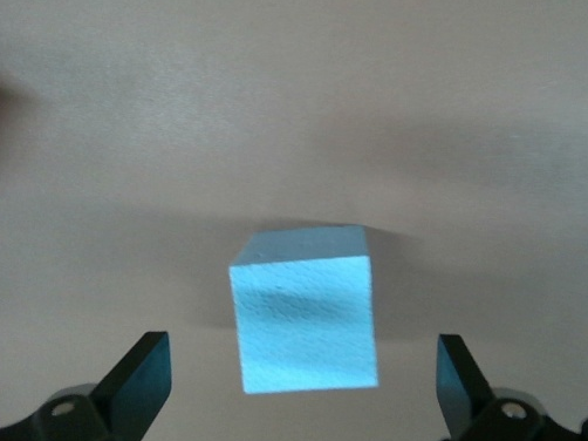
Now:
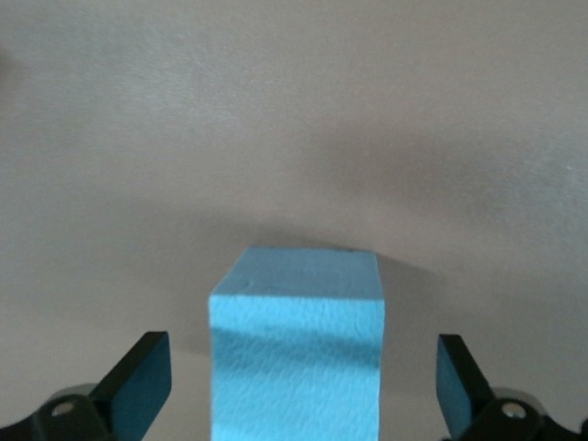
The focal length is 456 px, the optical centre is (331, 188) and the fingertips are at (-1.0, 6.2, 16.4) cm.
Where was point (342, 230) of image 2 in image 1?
[333, 210]
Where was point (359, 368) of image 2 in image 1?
[354, 312]
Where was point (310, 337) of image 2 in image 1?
[312, 291]
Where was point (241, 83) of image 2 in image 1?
[235, 96]
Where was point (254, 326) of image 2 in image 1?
[267, 287]
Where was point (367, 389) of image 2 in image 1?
[363, 329]
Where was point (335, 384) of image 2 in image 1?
[337, 326]
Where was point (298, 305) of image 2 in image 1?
[300, 267]
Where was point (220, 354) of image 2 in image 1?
[243, 313]
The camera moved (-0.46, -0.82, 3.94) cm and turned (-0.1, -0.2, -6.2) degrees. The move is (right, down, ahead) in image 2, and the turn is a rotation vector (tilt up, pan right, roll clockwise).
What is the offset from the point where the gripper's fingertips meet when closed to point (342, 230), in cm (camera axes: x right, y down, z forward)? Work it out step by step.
Match in image 1: (333, 210)
Lens distortion: small
Without the rotation = (333, 210) rotated by (0.1, 0.2, 6.2) degrees = (332, 209)
Disparity in y = 209 - 230 = -21 px
Pixels from centre = 209 - 188 = 21 px
Depth = (focal length * move down - pixels from centre * move ahead) / disparity = (456 * (-0.82) - 21 * 3.94) / (-21) = (-373.92 - 82.74) / (-21) = -456.66 / (-21) = 21.7 cm
Right of the camera = (x - centre x) * depth / focal length = (342 - 331) * 21.7 / 456 = 0.5 cm
Down from the camera = (y - centre y) * depth / focal length = (230 - 188) * 21.7 / 456 = 2.0 cm
Offset = (right, down, depth) - fingertips = (0.5, 2.0, 21.7) - (-1.0, 6.2, 16.4) = (1.5, -4.2, 5.3) cm
Is that point where the fingertips would close? no
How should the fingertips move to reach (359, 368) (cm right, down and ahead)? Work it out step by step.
Match in image 1: (354, 312)
Lens distortion: small
Without the rotation = (354, 312) rotated by (0.1, 0.2, 6.2) degrees = (342, 313)
Disparity in y = 313 - 368 = -55 px
Pixels from centre = 313 - 188 = 125 px
Depth = (focal length * move down - pixels from centre * move ahead) / disparity = (456 * (-0.82) - 125 * 3.94) / (-55) = (-373.92 - 492.5) / (-55) = -866.42 / (-55) = 15.8 cm
Right of the camera = (x - centre x) * depth / focal length = (359 - 331) * 15.8 / 456 = 1.0 cm
Down from the camera = (y - centre y) * depth / focal length = (368 - 188) * 15.8 / 456 = 6.2 cm
Offset = (right, down, depth) - fingertips = (1.0, 6.2, 15.8) - (-1.0, 6.2, 16.4) = (2.0, 0.0, -0.6) cm
Is that point where the fingertips would close? yes
